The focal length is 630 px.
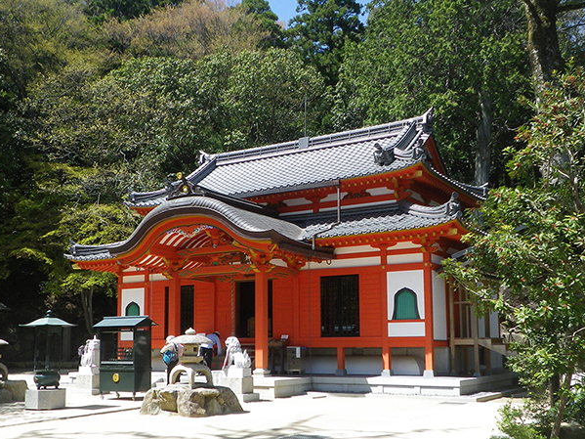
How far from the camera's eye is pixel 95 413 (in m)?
12.3

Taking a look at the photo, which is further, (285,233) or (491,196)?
(285,233)

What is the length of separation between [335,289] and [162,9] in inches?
1313

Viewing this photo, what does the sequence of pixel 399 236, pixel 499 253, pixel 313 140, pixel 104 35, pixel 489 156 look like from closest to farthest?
pixel 499 253 → pixel 399 236 → pixel 313 140 → pixel 489 156 → pixel 104 35

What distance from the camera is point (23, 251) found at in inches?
1001

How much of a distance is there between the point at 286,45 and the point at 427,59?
16884 millimetres

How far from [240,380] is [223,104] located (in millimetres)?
19805

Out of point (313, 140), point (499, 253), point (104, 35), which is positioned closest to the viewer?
point (499, 253)

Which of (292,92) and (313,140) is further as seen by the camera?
(292,92)

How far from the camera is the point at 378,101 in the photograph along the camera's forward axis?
28.8 metres

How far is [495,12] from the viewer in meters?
27.2

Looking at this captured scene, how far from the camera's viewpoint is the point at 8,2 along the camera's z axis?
1380 inches

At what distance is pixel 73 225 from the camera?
25.9 meters

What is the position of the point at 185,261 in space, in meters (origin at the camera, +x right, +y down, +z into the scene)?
(-3.15, 1.23, 18.51)

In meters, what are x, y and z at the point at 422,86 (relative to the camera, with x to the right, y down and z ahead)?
(5.78, -5.91, 28.04)

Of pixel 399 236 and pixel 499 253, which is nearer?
pixel 499 253

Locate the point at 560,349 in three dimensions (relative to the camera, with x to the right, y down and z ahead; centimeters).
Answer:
(309, 150, 726)

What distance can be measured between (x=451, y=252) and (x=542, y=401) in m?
9.58

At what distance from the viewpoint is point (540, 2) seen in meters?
11.5

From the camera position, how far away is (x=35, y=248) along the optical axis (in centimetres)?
2608

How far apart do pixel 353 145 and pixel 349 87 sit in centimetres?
1257

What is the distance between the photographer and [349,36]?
136 feet

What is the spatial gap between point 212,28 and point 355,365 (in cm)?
3008
